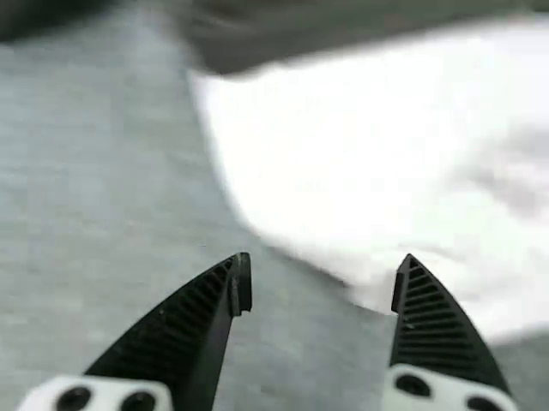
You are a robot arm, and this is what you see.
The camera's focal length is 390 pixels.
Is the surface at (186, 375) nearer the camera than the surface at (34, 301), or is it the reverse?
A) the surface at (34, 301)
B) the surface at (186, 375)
B)

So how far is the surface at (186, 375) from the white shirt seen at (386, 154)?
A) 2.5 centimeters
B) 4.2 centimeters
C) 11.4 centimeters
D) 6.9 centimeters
C)

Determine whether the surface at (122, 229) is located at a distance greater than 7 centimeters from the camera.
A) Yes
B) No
A)

